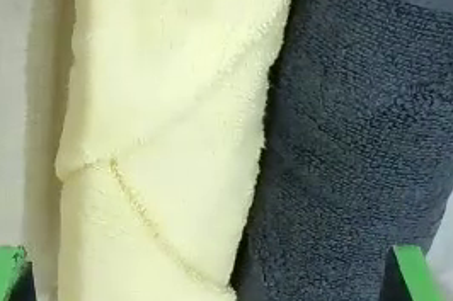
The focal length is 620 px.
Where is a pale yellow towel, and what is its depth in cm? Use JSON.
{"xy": [183, 36], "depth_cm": 18.5}
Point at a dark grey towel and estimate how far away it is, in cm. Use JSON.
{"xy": [385, 138], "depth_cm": 20.2}
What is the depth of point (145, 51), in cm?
18.8
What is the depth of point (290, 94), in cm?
21.1
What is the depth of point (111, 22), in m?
0.186
